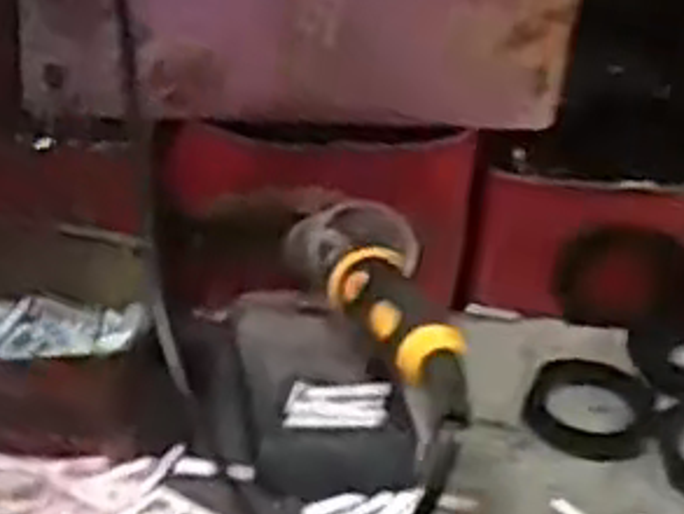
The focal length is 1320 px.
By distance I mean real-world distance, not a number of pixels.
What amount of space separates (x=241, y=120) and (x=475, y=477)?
16.1 centimetres

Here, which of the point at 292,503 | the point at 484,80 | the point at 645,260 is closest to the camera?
the point at 292,503

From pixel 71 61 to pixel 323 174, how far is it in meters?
0.106

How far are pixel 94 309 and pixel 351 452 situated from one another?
12.1 cm

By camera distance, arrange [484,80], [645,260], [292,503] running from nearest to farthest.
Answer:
[292,503] < [484,80] < [645,260]

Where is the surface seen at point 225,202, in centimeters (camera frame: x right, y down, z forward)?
(-4.6, -2.2, 52.7)

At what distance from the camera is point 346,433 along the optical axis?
48.7cm

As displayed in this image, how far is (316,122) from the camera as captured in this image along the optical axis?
51.8 cm

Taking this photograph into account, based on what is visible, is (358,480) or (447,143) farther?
(447,143)

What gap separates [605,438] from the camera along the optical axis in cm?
51.4

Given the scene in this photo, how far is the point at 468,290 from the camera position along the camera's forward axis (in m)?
0.568

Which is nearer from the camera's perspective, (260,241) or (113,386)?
(113,386)

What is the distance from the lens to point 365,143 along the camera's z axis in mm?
527

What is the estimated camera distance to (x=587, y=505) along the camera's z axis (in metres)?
0.478

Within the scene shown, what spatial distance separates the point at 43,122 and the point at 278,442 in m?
0.153

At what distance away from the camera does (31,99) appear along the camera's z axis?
509 millimetres

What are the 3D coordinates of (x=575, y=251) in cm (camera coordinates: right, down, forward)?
(10.2, -0.2, 57.6)

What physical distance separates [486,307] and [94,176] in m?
0.176

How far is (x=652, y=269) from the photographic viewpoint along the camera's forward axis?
0.580 meters

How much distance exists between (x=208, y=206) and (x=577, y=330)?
0.539 feet

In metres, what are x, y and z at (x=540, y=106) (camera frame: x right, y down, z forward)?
(0.079, -0.059, 0.528)

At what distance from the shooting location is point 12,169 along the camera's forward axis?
50.8 centimetres

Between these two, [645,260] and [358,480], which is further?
[645,260]
